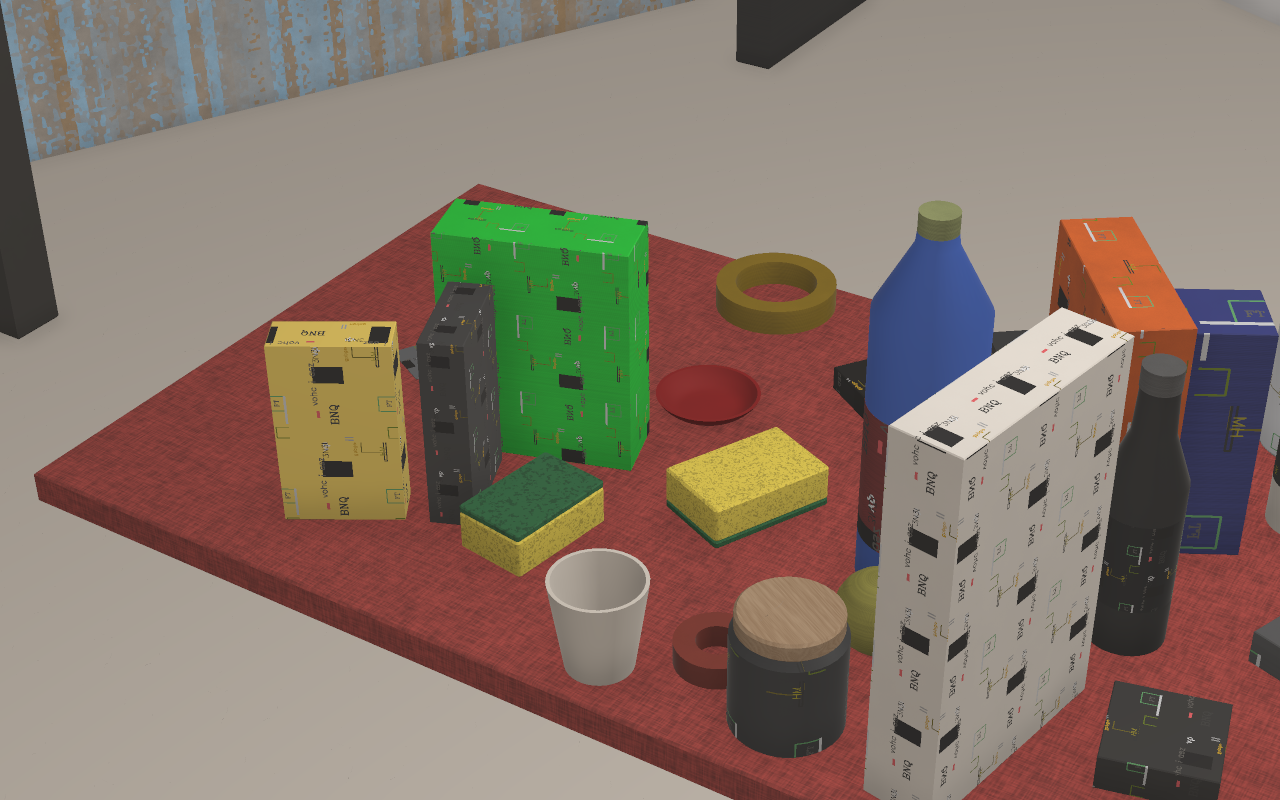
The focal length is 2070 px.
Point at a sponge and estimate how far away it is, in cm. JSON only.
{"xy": [746, 487], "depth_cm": 162.5}
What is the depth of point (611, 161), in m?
4.14
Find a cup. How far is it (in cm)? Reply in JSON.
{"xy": [598, 633], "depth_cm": 144.7}
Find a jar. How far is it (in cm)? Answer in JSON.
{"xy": [788, 667], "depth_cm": 137.0}
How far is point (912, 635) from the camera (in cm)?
129.3
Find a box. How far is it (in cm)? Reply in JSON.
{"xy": [338, 419], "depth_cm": 160.3}
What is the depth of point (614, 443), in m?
1.70
